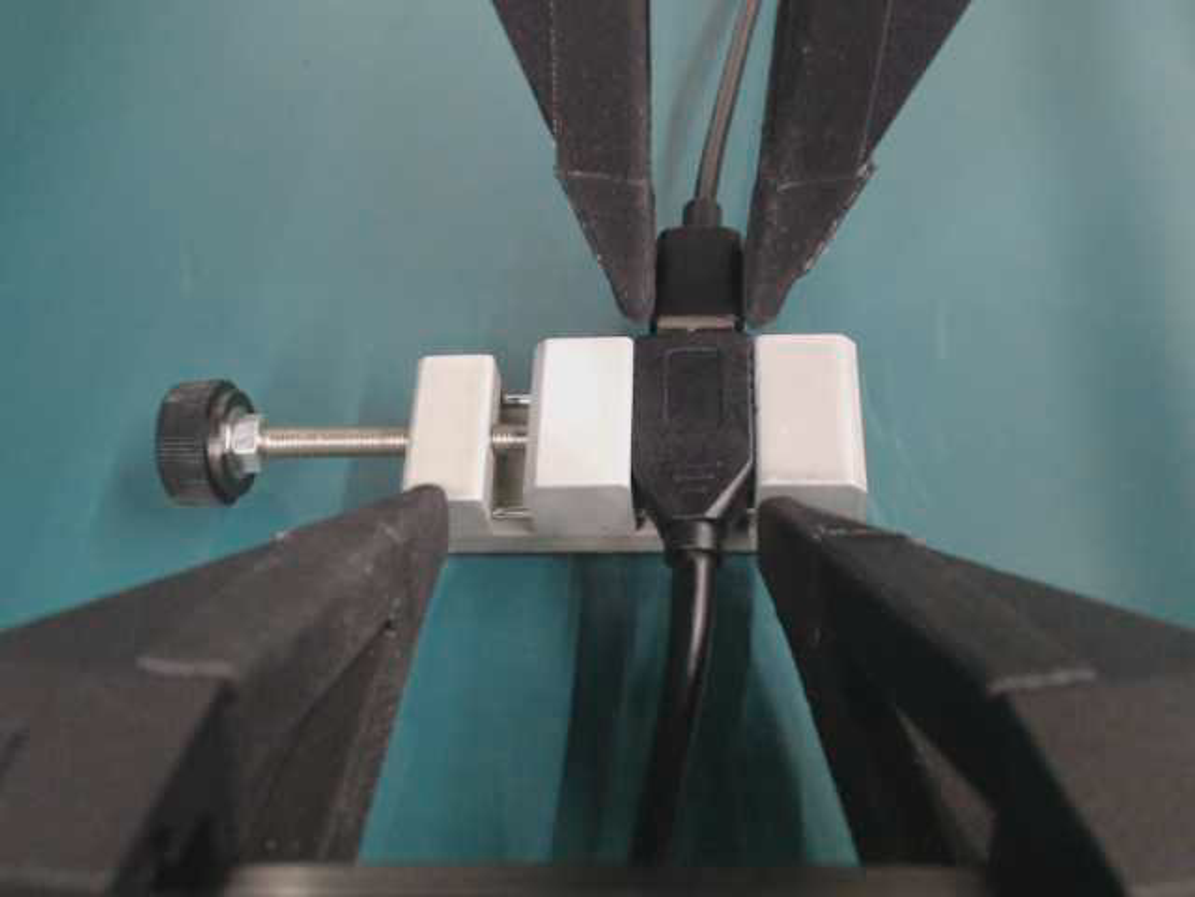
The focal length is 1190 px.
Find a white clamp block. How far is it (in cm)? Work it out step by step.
Location: (458, 387)
Opposite edges: (409, 442), (489, 447)
Span in the image = √((489 - 409)² + (447 - 442)²) = 80 px
Actual span ≈ 1.1 cm
Depth = focal length × actual span / span in the image = 1190 × 1.1 / 80 = 16.4 cm
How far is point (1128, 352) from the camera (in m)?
0.189
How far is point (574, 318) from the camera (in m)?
0.203
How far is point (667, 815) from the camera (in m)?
0.142
